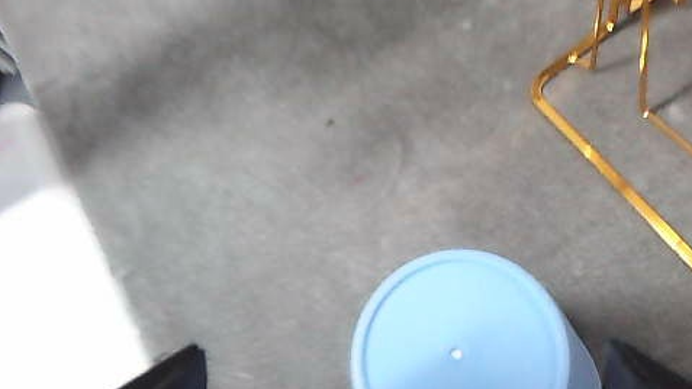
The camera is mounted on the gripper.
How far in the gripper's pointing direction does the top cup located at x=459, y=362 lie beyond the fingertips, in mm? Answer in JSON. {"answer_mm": 72}
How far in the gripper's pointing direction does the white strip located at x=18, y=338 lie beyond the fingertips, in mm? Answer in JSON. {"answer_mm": 218}
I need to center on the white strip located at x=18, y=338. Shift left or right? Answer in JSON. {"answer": "left"}
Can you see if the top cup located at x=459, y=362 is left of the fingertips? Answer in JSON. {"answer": false}
